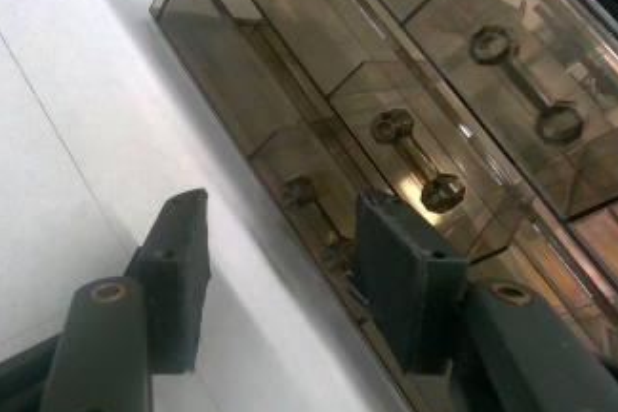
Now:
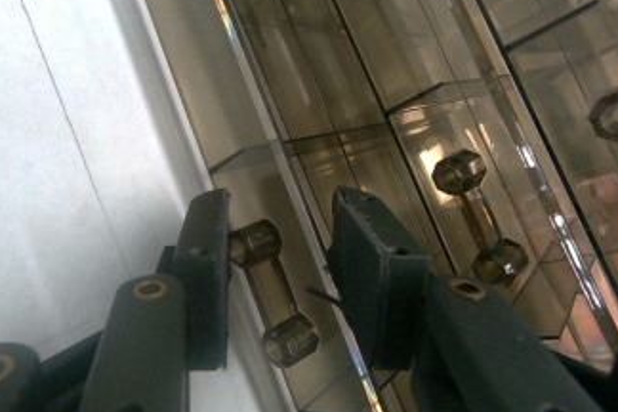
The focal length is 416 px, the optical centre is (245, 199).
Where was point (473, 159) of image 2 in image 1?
[401, 113]
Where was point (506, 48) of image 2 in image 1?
[403, 22]
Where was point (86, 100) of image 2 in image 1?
[73, 120]
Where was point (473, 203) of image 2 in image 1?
[409, 147]
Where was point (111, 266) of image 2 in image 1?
[112, 249]
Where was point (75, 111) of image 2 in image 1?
[64, 129]
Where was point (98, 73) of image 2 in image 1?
[80, 100]
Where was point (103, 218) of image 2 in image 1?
[100, 211]
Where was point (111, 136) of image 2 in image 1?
[98, 147]
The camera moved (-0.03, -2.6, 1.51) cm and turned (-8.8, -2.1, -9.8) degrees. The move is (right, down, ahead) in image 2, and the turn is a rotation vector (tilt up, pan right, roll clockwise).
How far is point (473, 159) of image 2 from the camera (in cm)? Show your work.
Match in image 1: (401, 113)
Lens distortion: small
Corrected for the turn = (401, 113) rotated by (8.8, 2.1, 9.8) degrees = (444, 73)
Disparity in y = 73 - 159 = -86 px
Pixels from centre = 73 - 199 = -126 px
Depth = (focal length × move down - pixels from centre × move ahead) / disparity = (416 × (-2.6) - (-126) × 1.51) / (-86) = (-1081.6 - (-190.26)) / (-86) = -891.34 / (-86) = 10.4 cm
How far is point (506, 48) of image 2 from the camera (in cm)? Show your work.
Match in image 1: (403, 22)
Lens distortion: small
Corrected for the turn = (403, 22) rotated by (8.8, 2.1, 9.8) degrees = (470, -28)
Disparity in y = -28 - 48 = -76 px
Pixels from centre = -28 - 199 = -227 px
Depth = (focal length × move down - pixels from centre × move ahead) / disparity = (416 × (-2.6) - (-227) × 1.51) / (-76) = (-1081.6 - (-342.77)) / (-76) = -738.83 / (-76) = 9.7 cm
